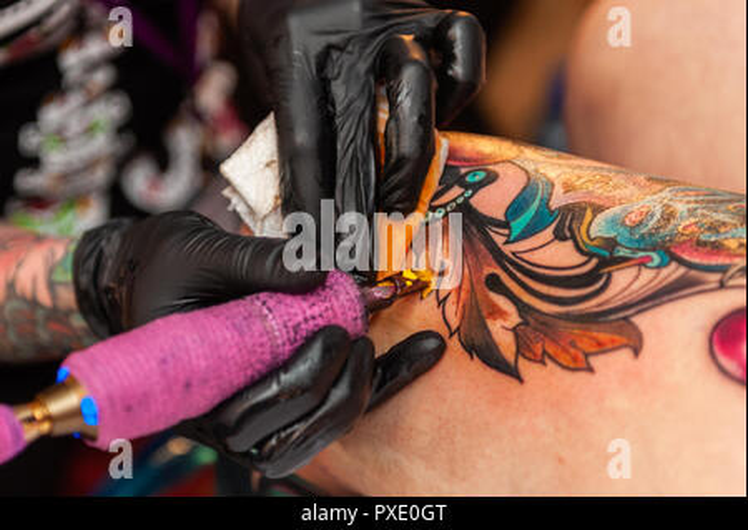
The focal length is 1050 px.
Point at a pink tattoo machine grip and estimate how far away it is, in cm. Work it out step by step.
Position in the image: (203, 358)
Edge pixels: (90, 401), (359, 294)
Apparent span = sqrt((359 - 90)**2 + (401 - 294)**2) = 289 px
Actual span ~ 9.5 cm
Distance from the camera = focal length * actual span / apparent span = 1050 * 9.5 / 289 = 34.5 cm
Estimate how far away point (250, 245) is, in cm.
38.6
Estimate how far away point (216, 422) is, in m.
0.366
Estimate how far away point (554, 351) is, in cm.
37.5
